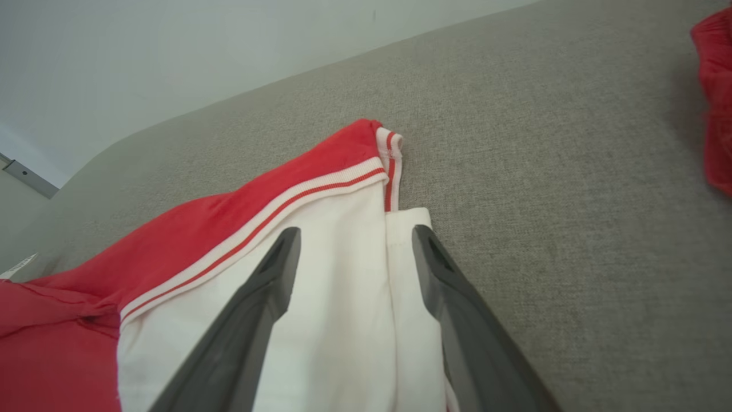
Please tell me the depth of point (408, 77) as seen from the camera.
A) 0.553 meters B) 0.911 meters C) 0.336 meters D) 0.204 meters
D
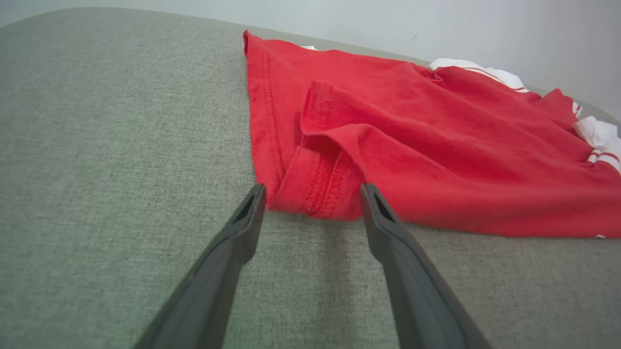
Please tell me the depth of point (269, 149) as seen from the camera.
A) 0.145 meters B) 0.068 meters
A
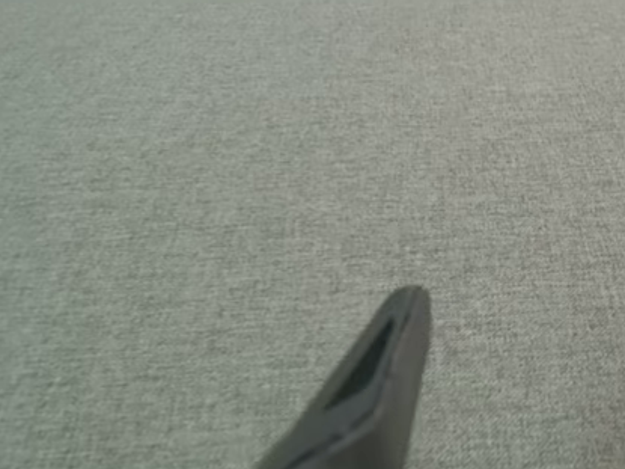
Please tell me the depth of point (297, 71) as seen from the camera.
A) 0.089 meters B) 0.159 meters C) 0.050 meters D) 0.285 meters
D
